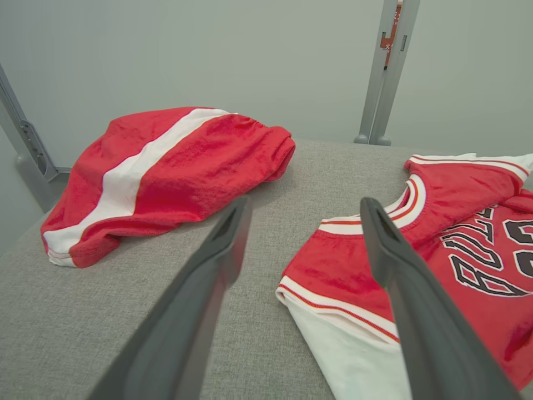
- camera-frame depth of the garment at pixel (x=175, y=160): 27 centimetres
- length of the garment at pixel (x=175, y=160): 25 centimetres
